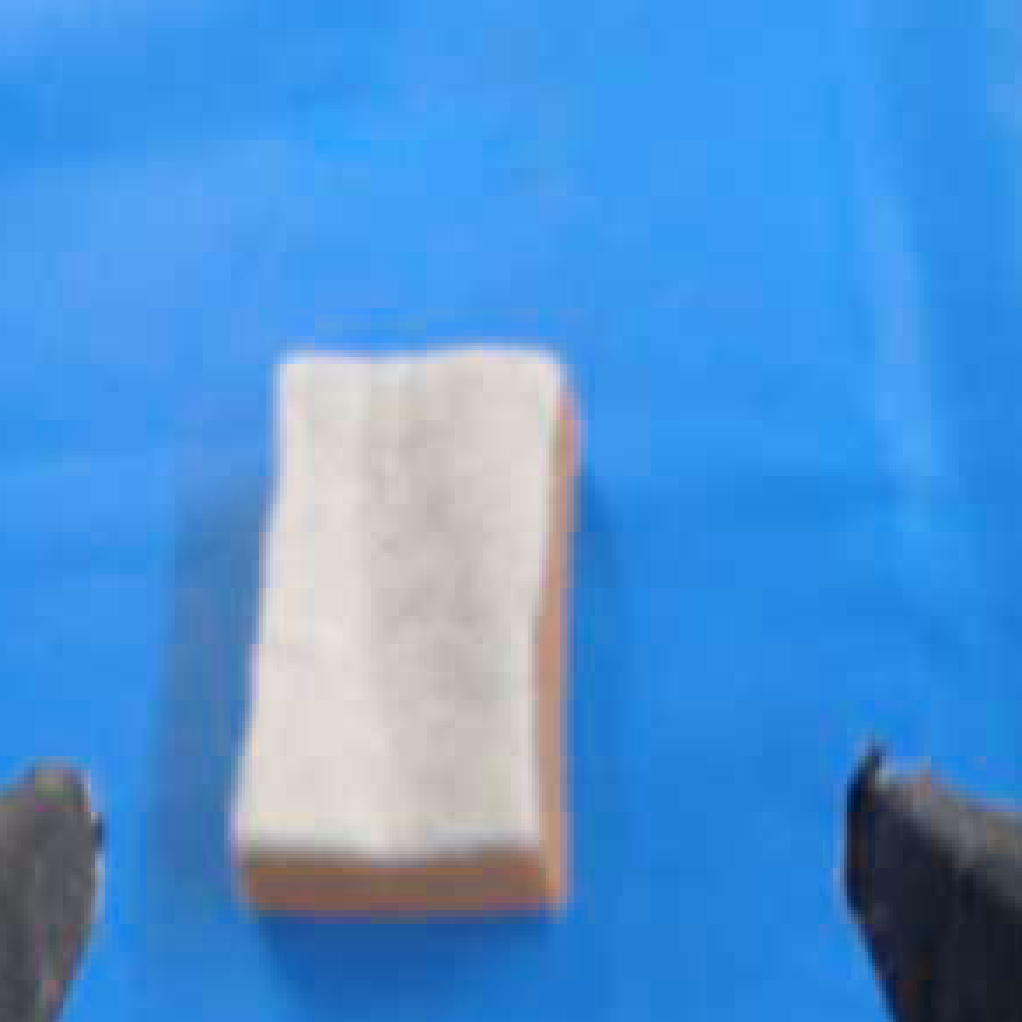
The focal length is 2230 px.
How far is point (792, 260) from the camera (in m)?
0.47
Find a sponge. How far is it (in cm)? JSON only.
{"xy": [400, 789], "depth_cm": 38.9}
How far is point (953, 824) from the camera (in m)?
0.14
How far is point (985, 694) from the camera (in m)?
0.42
